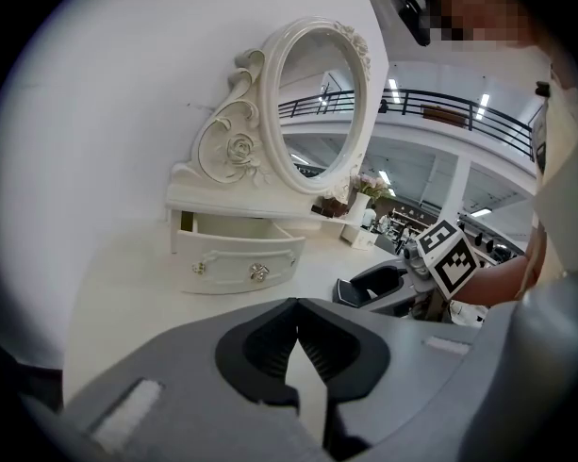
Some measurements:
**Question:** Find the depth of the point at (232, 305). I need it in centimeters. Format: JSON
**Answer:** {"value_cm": 15.2}

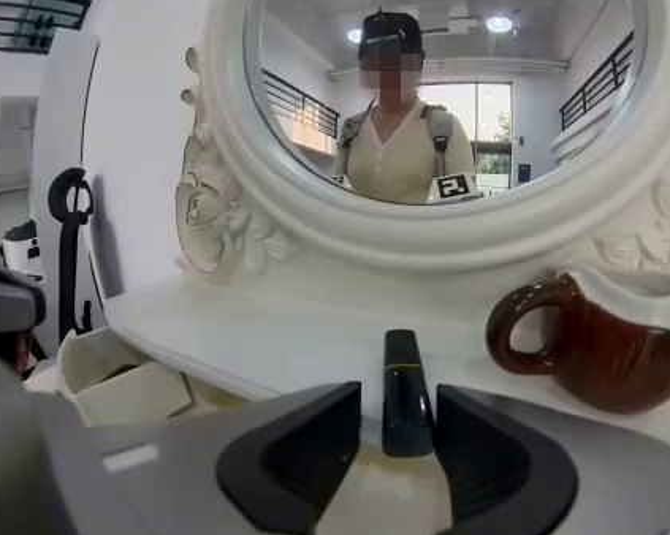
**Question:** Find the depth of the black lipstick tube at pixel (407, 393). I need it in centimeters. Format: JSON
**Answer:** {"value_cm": 9.6}

